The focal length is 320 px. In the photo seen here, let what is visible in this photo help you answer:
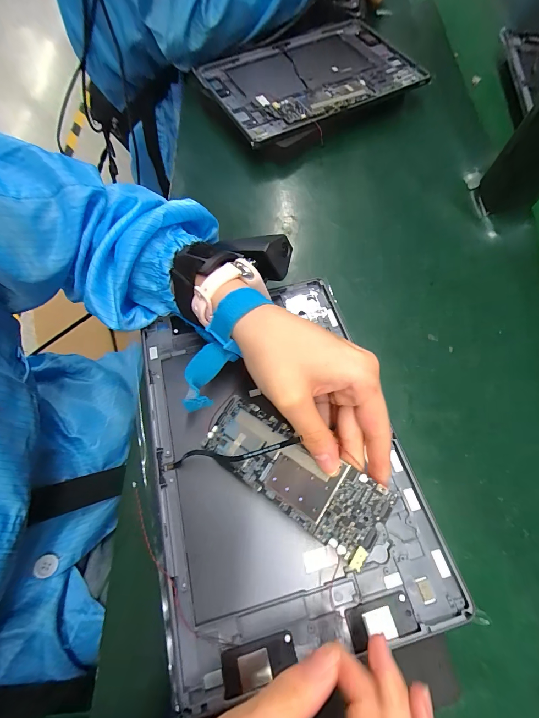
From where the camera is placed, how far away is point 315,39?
1.344ft

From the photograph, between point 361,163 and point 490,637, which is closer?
point 490,637

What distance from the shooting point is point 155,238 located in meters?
0.232

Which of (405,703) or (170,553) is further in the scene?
(170,553)

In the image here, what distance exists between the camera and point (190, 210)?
0.240m

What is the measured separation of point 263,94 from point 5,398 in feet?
1.354

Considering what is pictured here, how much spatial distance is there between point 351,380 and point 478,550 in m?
0.177

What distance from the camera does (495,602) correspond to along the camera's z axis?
0.214m

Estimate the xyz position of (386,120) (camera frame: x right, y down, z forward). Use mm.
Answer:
(141, -288, 382)

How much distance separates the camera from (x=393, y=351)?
0.286m

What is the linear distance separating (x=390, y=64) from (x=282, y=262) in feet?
1.174

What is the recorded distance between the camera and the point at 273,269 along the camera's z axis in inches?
9.76

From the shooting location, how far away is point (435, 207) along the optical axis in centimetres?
33.3

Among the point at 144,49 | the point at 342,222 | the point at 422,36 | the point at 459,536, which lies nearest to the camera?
the point at 459,536

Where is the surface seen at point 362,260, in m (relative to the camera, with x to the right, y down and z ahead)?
(0.093, -0.098, 0.316)

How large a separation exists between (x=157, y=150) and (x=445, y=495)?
28.16 inches

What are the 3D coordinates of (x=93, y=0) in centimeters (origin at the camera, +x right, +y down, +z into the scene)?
(-23.1, -47.0, 41.4)

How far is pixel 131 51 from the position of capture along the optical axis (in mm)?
470

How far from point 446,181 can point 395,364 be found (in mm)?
226

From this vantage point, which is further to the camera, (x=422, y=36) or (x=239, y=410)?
(x=422, y=36)

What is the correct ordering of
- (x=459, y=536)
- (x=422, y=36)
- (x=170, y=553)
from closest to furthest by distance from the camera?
(x=170, y=553) → (x=459, y=536) → (x=422, y=36)

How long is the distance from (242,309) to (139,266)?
103 millimetres

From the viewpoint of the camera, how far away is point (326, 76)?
38.4 cm
